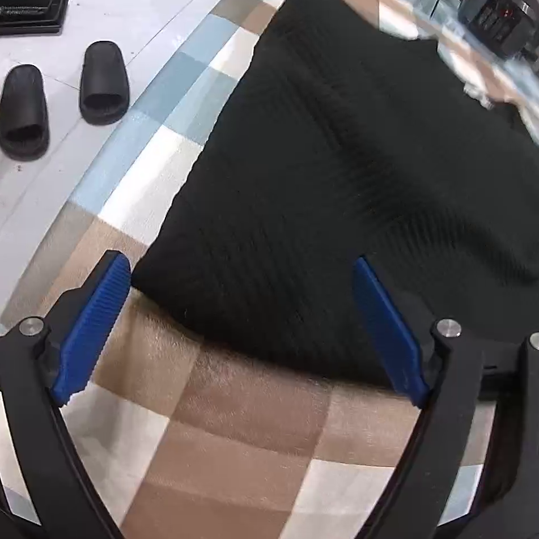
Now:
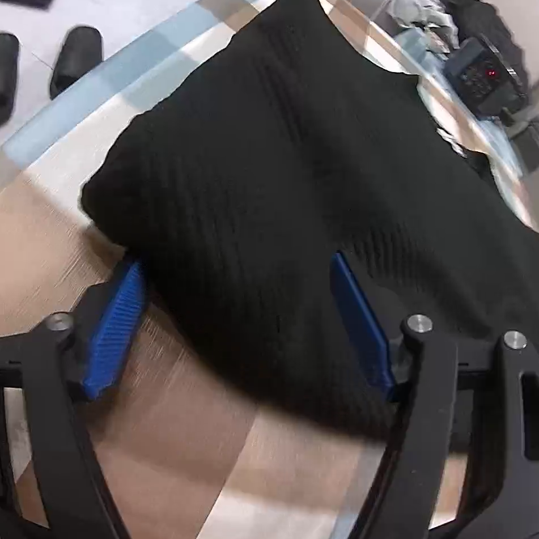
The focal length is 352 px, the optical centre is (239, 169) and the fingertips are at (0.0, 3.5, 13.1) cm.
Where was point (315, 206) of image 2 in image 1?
[359, 201]
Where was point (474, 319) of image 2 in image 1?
[519, 271]
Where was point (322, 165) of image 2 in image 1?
[360, 158]
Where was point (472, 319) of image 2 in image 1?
[517, 270]
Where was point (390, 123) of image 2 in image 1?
[416, 98]
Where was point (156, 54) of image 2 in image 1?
[188, 76]
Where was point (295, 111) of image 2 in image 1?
[328, 117]
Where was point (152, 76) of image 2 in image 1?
[189, 100]
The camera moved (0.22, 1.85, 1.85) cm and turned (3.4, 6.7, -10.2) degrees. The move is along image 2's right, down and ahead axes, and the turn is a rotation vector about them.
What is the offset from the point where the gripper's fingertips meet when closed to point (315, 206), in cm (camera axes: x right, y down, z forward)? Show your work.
Same point in image 1: (359, 201)
Lens distortion: too large to triangulate
Estimated depth ~ 17.9 cm
Right of the camera = (x - centre x) * depth / focal length = (315 - 239) * 17.9 / 352 = 3.9 cm
Down from the camera = (y - centre y) * depth / focal length = (206 - 169) * 17.9 / 352 = 1.9 cm
Offset = (right, down, depth) - fingertips = (3.9, 1.9, 17.9) - (0.0, 3.5, 13.1) = (3.9, -1.6, 4.8) cm
Would the fingertips close on that exact spot? no
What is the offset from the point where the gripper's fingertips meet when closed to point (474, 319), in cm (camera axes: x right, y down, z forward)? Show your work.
Same point in image 1: (519, 271)
Lens distortion: too large to triangulate
Estimated depth ~ 19.0 cm
Right of the camera ~ 16.6 cm
Down from the camera ~ 10.6 cm
Offset = (right, down, depth) - fingertips = (16.6, 10.6, 19.0) - (0.0, 3.5, 13.1) = (16.6, 7.1, 5.9) cm
Would the fingertips close on that exact spot? no
